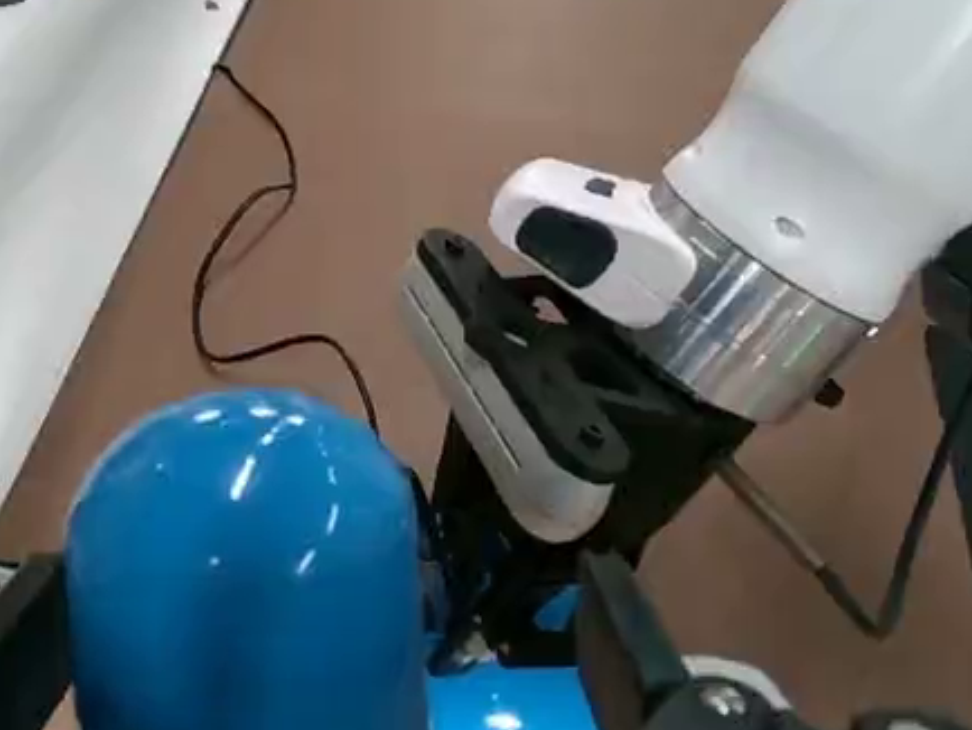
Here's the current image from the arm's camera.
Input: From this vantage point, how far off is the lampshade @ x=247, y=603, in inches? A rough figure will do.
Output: approx. 4 inches
